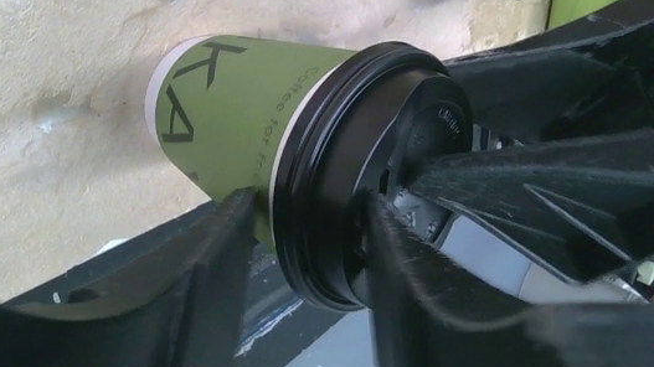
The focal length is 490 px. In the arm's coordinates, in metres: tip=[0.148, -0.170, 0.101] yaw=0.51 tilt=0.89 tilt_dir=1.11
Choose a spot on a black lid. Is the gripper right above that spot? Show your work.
Black lid: at (345, 177)
Where the gripper would land: (307, 199)
Error right in the picture ≈ -0.001 m
Error up in the picture ≈ 0.014 m
Picture right, in the arm's axes = (cos(yaw), sin(yaw)) = (cos(0.51), sin(0.51)) = (0.873, 0.488)
Picture up, in the arm's axes = (-sin(yaw), cos(yaw)) = (-0.488, 0.873)
Move = error right × picture right + error up × picture up = -0.001 × (0.873, 0.488) + 0.014 × (-0.488, 0.873) = (-0.008, 0.012) m
New position = tip + move = (0.148, -0.170) + (-0.008, 0.012) = (0.140, -0.158) m
Length of the move = √((-0.008)² + 0.012²) = 0.014 m
Lined up (within 0.02 m)? 0.014 < 0.02, so yes
